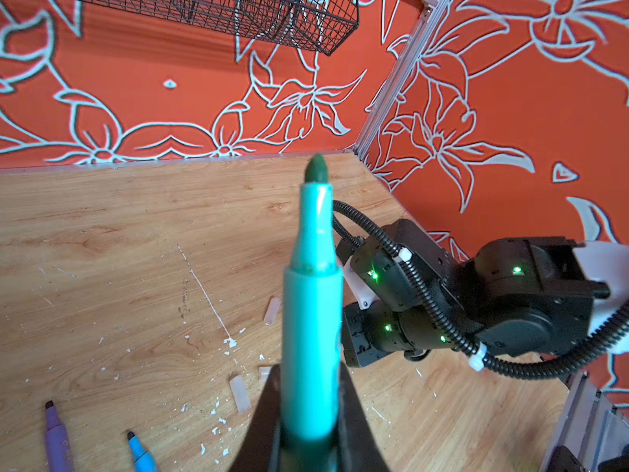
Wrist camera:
### From where this photo was taken, how far away is the point at (344, 102)? (in meters)
0.718

### Roughly how far is the point at (479, 421) from the point at (447, 372) in the actual scene? (in meters)
0.070

### From the camera's point of view, is the point at (85, 38) or the point at (479, 421) farther away?
point at (479, 421)

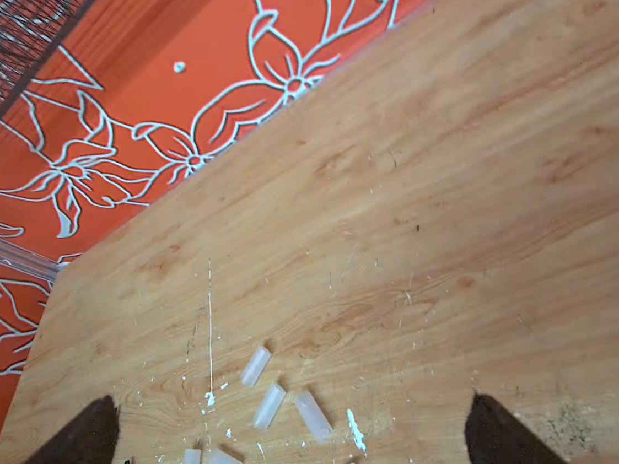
### From where this photo was taken, how far away is the point at (581, 12)? (in meters)
0.324

### Roughly how far is the point at (37, 330) from the point at (581, 12) in the actual scene? (in meters)
1.010

### From the camera's point of view, is the point at (187, 272) or the point at (37, 330) farther away?
point at (37, 330)

